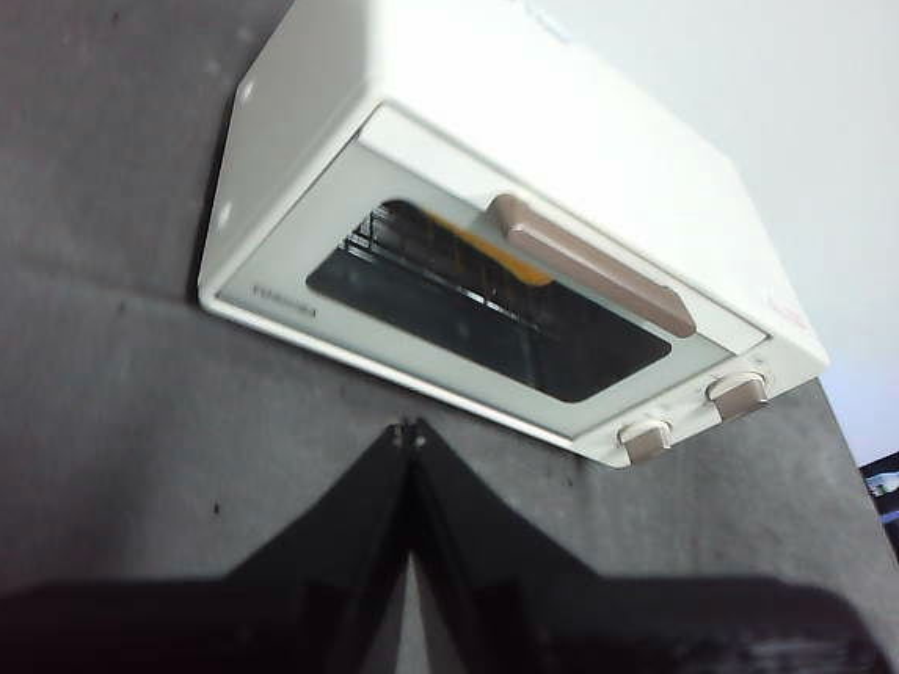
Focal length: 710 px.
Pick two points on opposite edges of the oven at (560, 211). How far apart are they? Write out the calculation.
Physical size ≈ 39.8 cm
Opposite edges: (238, 86), (799, 304)
Apparent size = √((799 - 238)² + (304 - 86)²) = 602 px
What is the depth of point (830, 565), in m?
0.764
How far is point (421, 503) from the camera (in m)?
0.104
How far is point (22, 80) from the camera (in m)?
0.431
